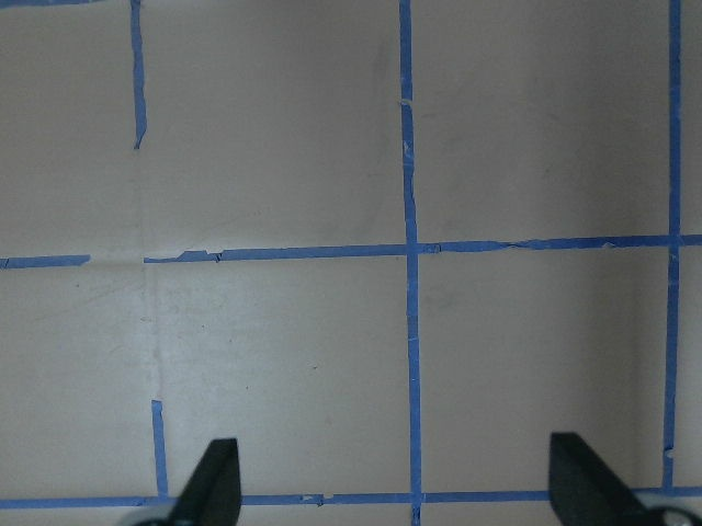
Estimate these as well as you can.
Query: The spot at column 38, row 499 is how far from the camera?
Result: about 50.2 cm
Query: Given 35 cm, is the spot at column 493, row 87 nearer the camera than that?
Result: nope
Query: Work out how far the spot at column 397, row 137 is from the camera's viewpoint.
Result: about 46.5 cm
Query: How far from the camera would you say the spot at column 454, row 167 is?
Result: about 46.5 cm
Query: Is the separation between the spot at column 535, row 427 and the camera under 32 cm?
Result: nope
Query: Please tell me the depth of the spot at column 664, row 242 as seen from the camera.
Result: about 46.4 cm
Query: If I'm looking through this camera, how far away is the spot at column 253, row 272?
Result: about 47.8 cm
